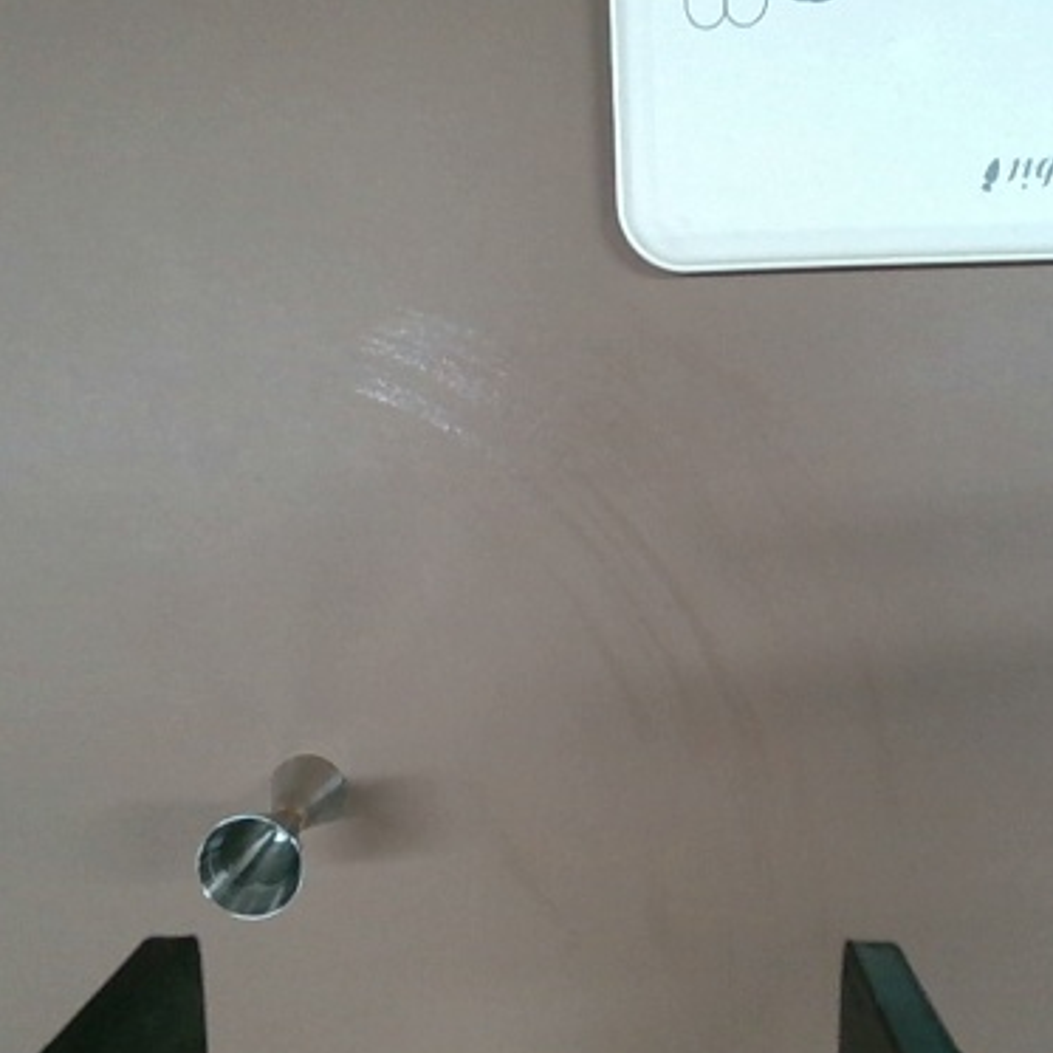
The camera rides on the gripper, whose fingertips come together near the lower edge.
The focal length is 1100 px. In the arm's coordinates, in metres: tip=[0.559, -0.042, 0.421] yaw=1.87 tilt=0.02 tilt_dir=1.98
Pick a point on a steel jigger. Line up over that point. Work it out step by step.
Steel jigger: pixel (255, 862)
Where the gripper would land: (557, 641)
Error right in the picture ≈ -0.137 m
Error up in the picture ≈ -0.084 m
Picture right, in the arm's axes = (cos(yaw), sin(yaw)) = (cos(1.87), sin(1.87)) = (-0.295, 0.956)
Picture up, in the arm's axes = (-sin(yaw), cos(yaw)) = (-0.956, -0.295)
Move = error right × picture right + error up × picture up = -0.137 × (-0.295, 0.956) + (-0.084) × (-0.956, -0.295) = (0.121, -0.106) m
Goal = tip + move = (0.559, -0.042) + (0.121, -0.106) = (0.680, -0.148) m
Length of the move = √(0.121² + (-0.106)²) = 0.161 m
Lined up to begin with (within 0.02 m)? 0.161 ≥ 0.02, so no
